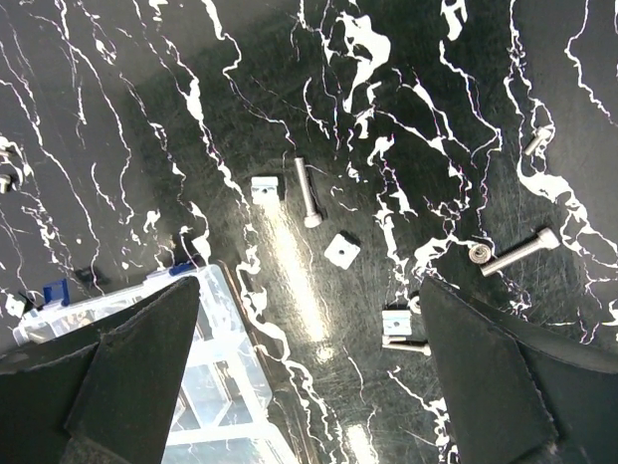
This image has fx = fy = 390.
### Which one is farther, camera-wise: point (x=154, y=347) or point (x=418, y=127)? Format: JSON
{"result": "point (x=418, y=127)"}

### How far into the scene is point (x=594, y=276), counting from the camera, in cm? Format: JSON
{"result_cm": 24.2}

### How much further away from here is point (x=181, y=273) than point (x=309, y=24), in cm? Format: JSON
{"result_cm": 5.6}

